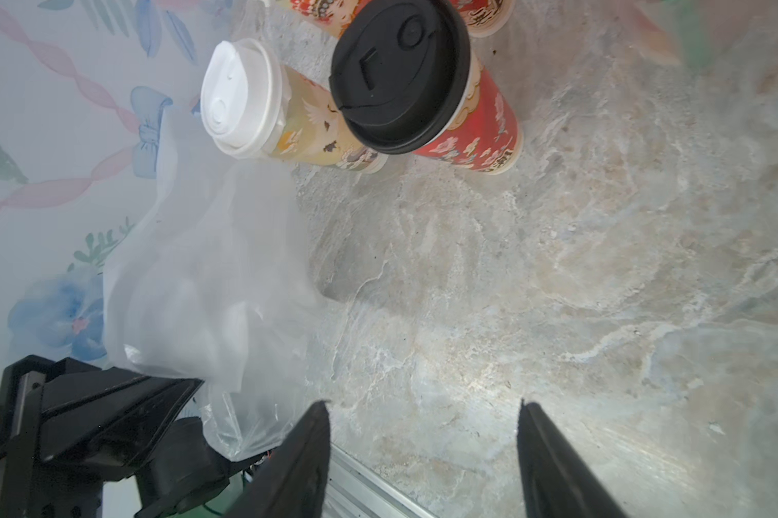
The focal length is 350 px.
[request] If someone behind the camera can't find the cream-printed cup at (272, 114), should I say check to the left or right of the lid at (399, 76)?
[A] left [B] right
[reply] A
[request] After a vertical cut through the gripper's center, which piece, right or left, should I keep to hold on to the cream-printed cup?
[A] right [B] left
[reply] B
